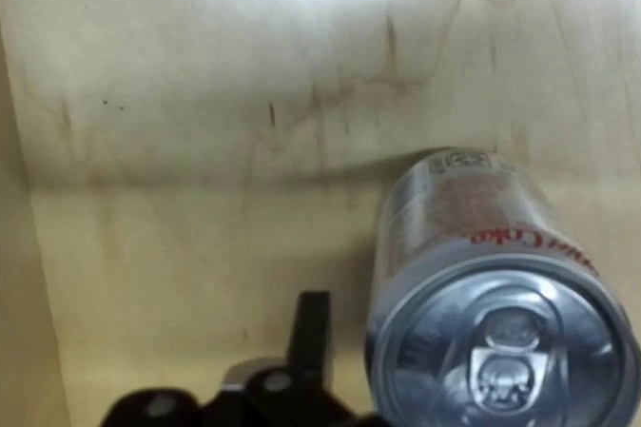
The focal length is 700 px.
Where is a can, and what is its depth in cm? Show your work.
Position in the image: (504, 353)
Edges: (376, 405), (586, 256)
Size in pixels = √((586 − 376)² + (405 − 256)²) = 257 px
Real size ≈ 5.3 cm
Depth = focal length × real size / size in pixels = 700 × 5.3 / 257 = 14.4 cm
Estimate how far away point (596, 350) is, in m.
0.14
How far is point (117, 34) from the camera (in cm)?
22.4
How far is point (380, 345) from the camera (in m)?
0.14
